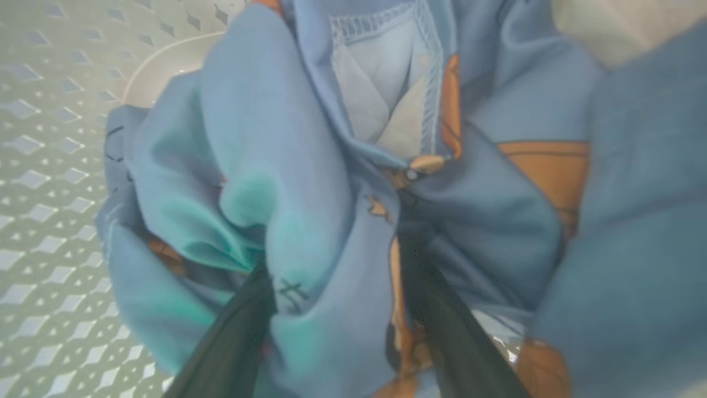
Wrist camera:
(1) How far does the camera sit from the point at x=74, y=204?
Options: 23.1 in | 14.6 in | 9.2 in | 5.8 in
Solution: 9.2 in
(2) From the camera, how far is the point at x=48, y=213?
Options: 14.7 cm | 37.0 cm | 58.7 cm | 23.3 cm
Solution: 23.3 cm
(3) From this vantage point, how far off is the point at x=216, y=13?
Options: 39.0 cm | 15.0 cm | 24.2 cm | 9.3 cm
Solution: 15.0 cm
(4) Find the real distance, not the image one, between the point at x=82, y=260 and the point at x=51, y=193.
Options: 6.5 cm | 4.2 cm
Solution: 6.5 cm
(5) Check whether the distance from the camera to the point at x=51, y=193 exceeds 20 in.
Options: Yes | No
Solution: No
